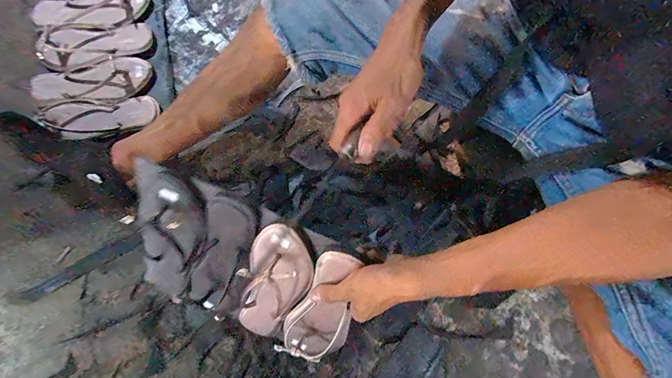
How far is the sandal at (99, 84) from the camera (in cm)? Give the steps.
Edge pixels: (33, 98), (153, 72)
True size ~ 24.4 cm
Size in the image = sqrt((153 - 33)**2 + (98 - 72)**2) = 123 px
Focal length ~ 300 px
Depth = focal length * true size / size in the image = 300 * 24.4 / 123 = 59.5 cm
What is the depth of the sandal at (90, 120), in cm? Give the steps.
Edge pixels: (40, 124), (160, 113)
True size ~ 23.4 cm
Size in the image = sqrt((160 - 40)**2 + (124 - 113)**2) = 121 px
Depth = focal length * true size / size in the image = 300 * 23.4 / 121 = 58.0 cm
